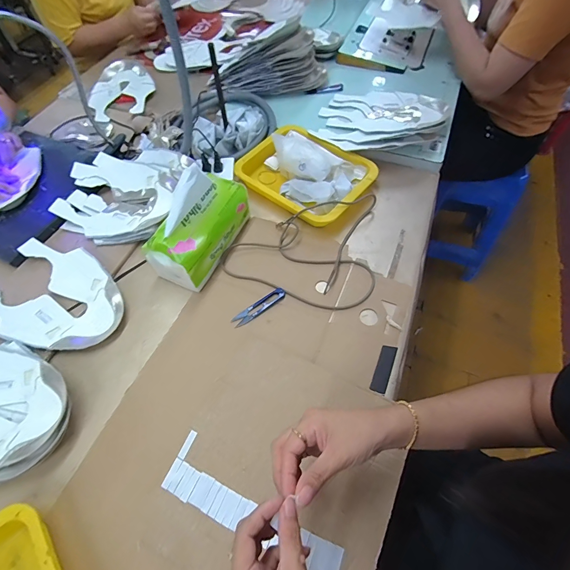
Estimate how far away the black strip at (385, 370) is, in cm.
49.9
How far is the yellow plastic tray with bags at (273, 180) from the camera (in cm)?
67.7
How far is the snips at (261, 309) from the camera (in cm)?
55.6
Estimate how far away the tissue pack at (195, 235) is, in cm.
56.2
